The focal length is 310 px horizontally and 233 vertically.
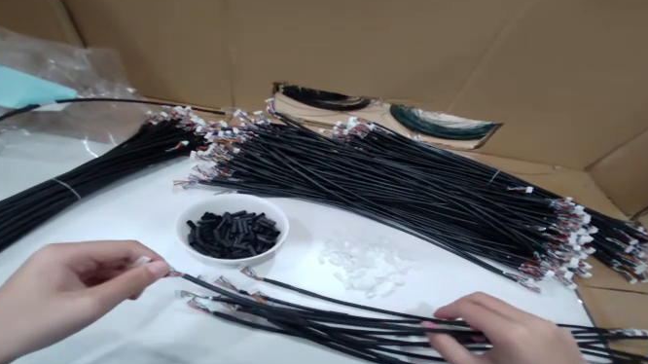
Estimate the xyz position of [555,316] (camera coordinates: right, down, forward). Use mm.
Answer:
(279, 212, 339)

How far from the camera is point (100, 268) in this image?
0.654ft

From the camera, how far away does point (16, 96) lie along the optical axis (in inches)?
16.37

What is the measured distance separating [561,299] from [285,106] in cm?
60.1

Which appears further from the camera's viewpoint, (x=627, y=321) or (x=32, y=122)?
(x=32, y=122)

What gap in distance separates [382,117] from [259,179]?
35.9cm

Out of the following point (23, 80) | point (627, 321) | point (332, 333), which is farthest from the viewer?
point (23, 80)

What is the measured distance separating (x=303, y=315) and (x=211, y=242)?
14.5 centimetres

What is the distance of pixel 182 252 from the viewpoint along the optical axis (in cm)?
33.2

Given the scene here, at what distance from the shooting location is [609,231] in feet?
1.453

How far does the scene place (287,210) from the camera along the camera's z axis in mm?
409

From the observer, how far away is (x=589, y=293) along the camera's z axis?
37.2 centimetres

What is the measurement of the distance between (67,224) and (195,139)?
224 mm

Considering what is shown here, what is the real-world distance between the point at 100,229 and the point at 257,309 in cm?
21.9

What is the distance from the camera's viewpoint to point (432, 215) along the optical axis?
428mm

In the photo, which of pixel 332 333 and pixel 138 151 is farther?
pixel 138 151

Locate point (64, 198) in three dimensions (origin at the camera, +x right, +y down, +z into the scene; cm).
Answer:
(-28.9, 2.5, 33.8)

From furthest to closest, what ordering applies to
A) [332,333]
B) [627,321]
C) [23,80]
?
1. [23,80]
2. [627,321]
3. [332,333]

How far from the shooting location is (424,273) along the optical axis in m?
0.361

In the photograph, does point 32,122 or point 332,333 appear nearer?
point 332,333

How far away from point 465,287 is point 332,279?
0.548 feet

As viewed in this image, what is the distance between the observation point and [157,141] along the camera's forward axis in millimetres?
450

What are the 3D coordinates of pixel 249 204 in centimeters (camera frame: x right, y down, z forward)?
(-9.3, 3.7, 38.1)
